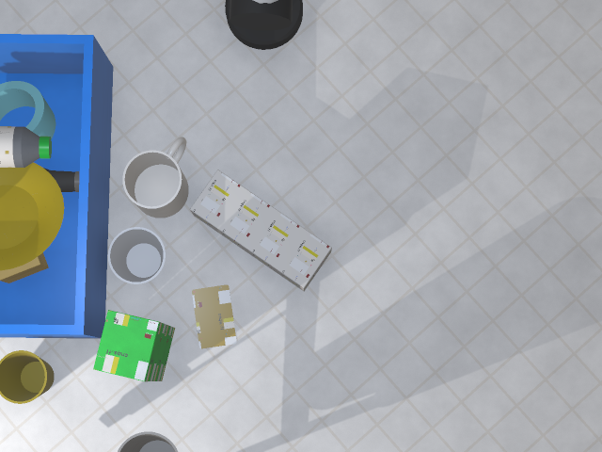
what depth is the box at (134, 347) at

The camera is 1.58 m from the box at (134, 347).

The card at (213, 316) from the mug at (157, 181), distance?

approx 0.21 m

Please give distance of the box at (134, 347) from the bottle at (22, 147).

Estimated: 0.31 m.

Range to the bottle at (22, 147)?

About 1.63 m.

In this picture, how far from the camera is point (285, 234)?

About 1.72 m from the camera.

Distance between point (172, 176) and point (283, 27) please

That's roughly 0.27 m.

